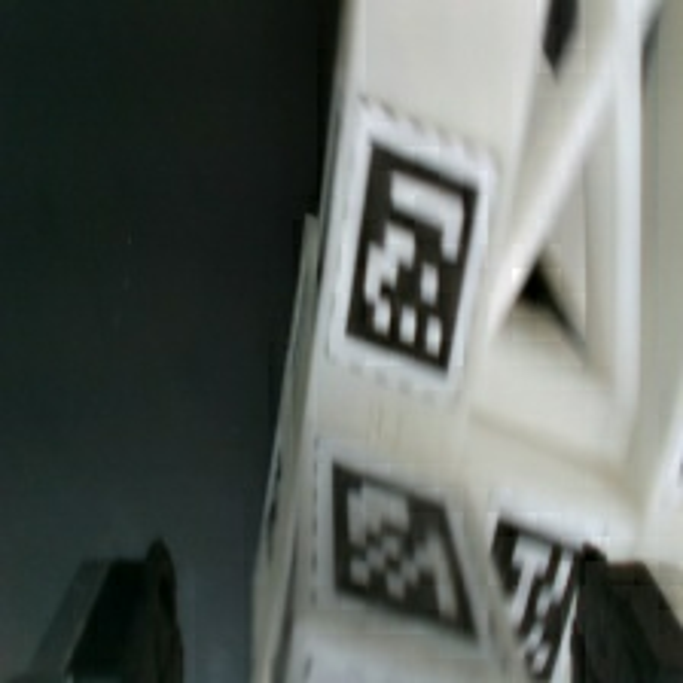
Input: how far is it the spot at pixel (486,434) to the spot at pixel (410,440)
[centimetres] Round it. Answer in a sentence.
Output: Measured in 3D, the distance from the spot at pixel (486,434) to the spot at pixel (410,440) is 2 cm.
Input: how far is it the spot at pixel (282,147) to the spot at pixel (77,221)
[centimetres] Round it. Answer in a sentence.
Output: Measured in 3D, the distance from the spot at pixel (282,147) to the spot at pixel (77,221) is 7 cm.
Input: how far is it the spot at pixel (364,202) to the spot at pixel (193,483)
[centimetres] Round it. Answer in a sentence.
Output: Measured in 3D, the distance from the spot at pixel (364,202) to the spot at pixel (193,483) is 14 cm.
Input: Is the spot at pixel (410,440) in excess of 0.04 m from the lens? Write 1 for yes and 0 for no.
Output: 1
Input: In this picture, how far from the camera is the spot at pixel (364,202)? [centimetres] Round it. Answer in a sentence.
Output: The estimated depth of the spot at pixel (364,202) from the camera is 8 cm.
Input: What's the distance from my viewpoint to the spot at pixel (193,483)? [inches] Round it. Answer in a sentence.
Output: The spot at pixel (193,483) lies at roughly 8 in from the camera.
